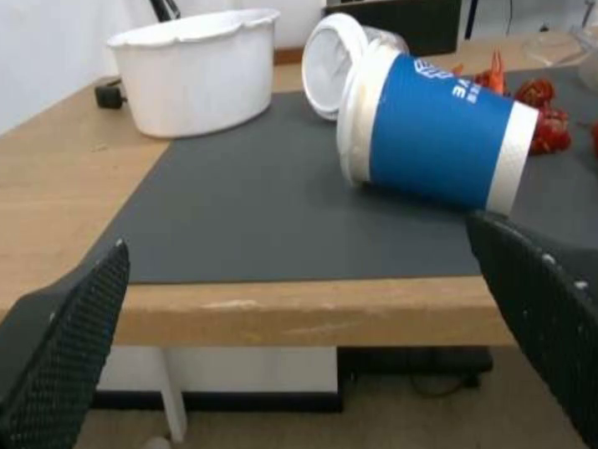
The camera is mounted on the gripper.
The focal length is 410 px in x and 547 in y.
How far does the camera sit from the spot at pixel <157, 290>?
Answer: Its depth is about 25.7 cm.
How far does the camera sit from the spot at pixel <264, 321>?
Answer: Its depth is about 24.1 cm.
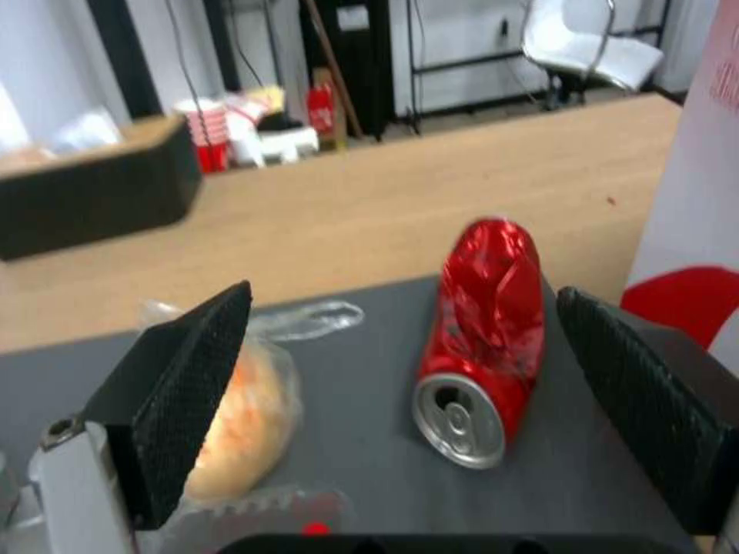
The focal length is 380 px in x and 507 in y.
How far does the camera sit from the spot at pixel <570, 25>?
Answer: Its depth is about 170.2 cm.
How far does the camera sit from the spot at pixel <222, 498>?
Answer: Its depth is about 20.8 cm.
